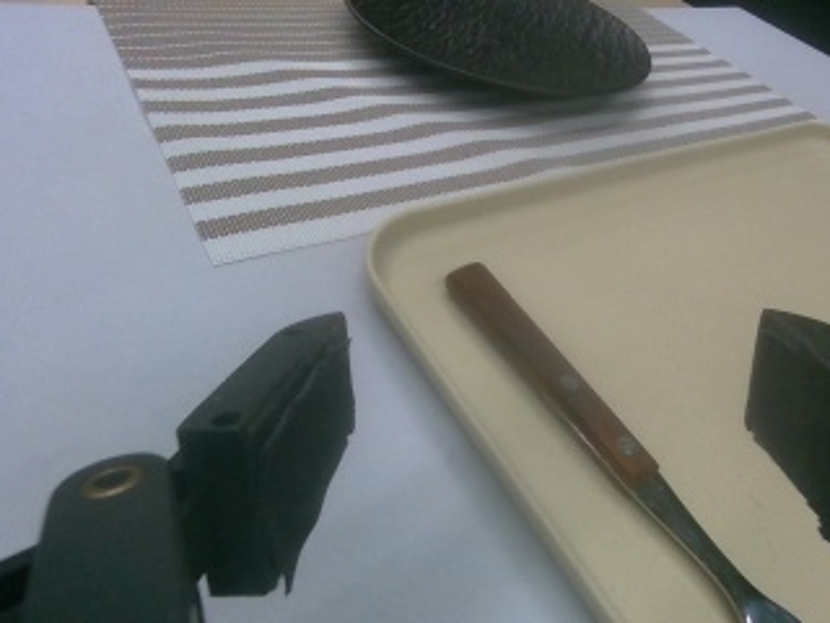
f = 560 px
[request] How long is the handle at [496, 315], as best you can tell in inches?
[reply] It's about 4in long.
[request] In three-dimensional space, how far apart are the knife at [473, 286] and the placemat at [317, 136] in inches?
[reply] About 5in.
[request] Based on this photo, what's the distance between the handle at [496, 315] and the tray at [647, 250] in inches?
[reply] approx 4in
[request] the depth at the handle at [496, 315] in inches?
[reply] The depth is 8in.
